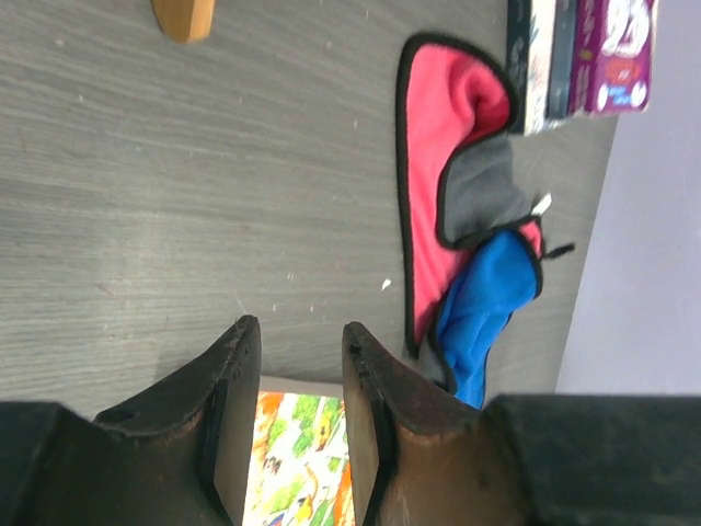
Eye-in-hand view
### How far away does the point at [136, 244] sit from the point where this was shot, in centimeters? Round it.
23 centimeters

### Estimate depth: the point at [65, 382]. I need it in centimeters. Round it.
21 centimeters

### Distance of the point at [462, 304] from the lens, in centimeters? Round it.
44 centimeters

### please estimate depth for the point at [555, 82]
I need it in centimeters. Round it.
48 centimeters

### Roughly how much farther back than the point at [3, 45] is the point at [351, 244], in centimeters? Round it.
18 centimeters

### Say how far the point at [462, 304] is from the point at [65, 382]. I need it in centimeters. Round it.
33 centimeters

